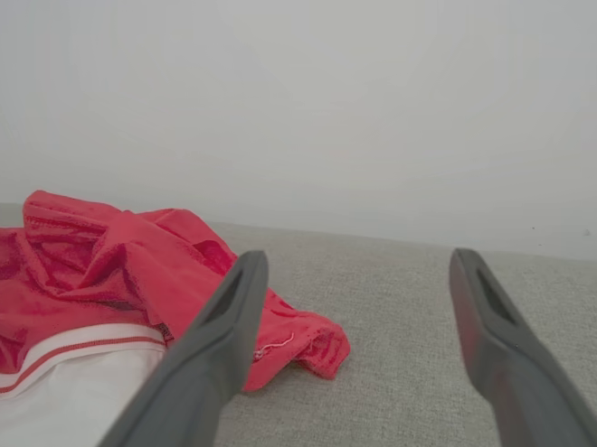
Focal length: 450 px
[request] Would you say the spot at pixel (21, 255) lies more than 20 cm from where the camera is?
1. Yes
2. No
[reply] 1. Yes
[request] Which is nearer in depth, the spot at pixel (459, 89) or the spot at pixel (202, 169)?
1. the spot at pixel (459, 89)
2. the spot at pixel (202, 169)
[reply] 1. the spot at pixel (459, 89)
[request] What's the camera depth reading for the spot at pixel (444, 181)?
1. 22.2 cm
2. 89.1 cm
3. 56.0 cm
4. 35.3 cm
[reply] 3. 56.0 cm
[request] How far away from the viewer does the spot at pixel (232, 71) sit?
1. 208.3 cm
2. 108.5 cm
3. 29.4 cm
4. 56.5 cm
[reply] 4. 56.5 cm
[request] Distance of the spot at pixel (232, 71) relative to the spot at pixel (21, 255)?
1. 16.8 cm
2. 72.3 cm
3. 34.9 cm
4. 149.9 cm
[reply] 3. 34.9 cm
